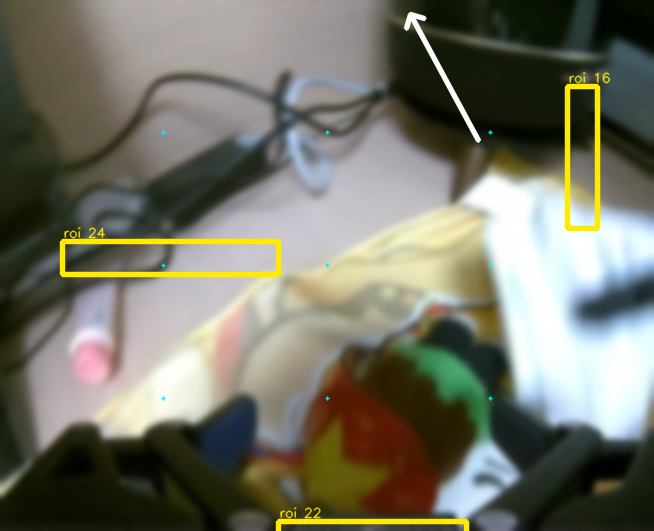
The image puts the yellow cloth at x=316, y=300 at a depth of 28 centimeters.
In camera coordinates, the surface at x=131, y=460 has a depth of 8 centimeters.
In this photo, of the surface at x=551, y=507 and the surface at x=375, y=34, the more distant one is the surface at x=375, y=34.
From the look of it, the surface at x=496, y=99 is 28 centimeters from the camera.
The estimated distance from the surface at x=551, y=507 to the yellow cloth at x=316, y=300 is 23 centimeters.
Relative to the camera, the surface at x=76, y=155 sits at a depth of 34 centimeters.
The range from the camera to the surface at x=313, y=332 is 27 centimeters.
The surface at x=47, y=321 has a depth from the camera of 30 centimeters.
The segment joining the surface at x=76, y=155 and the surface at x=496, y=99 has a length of 37 centimeters.
